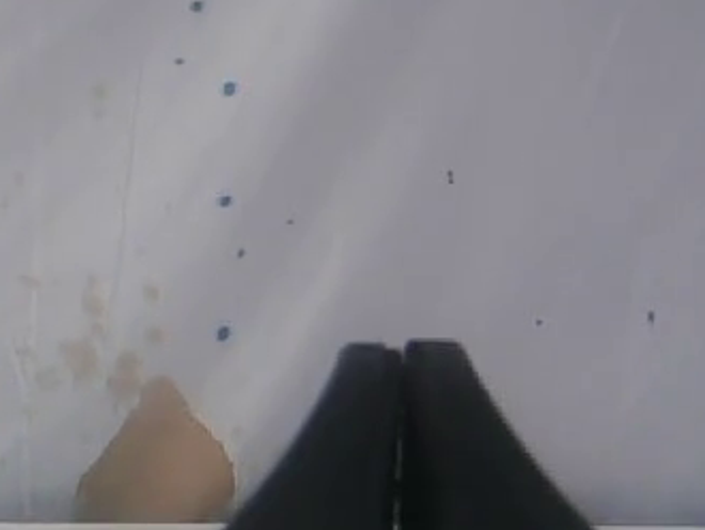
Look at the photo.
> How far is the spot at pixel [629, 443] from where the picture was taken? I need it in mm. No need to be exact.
From the viewpoint of this photo, the spot at pixel [629, 443] is 899 millimeters away.
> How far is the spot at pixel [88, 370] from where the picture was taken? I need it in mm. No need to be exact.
From the viewpoint of this photo, the spot at pixel [88, 370] is 810 millimeters away.
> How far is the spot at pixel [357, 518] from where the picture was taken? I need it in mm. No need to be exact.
From the viewpoint of this photo, the spot at pixel [357, 518] is 83 millimeters away.
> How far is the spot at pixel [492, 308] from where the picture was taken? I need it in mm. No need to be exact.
From the viewpoint of this photo, the spot at pixel [492, 308] is 845 millimeters away.
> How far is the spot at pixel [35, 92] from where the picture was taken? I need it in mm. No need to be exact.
From the viewpoint of this photo, the spot at pixel [35, 92] is 741 millimeters away.
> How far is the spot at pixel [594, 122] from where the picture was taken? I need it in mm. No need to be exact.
From the viewpoint of this photo, the spot at pixel [594, 122] is 809 millimeters away.
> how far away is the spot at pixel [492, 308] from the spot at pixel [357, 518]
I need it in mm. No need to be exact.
The spot at pixel [357, 518] and the spot at pixel [492, 308] sit about 770 millimeters from each other.
